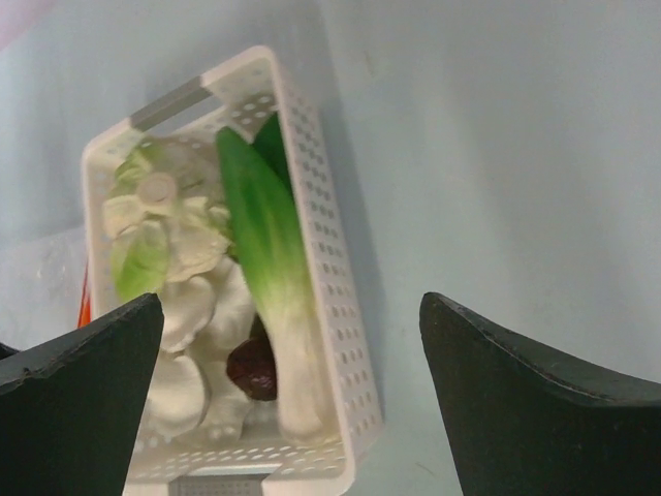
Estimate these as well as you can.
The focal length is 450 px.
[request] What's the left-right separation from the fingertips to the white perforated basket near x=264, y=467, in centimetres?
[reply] It comes to 1.7cm to the left.
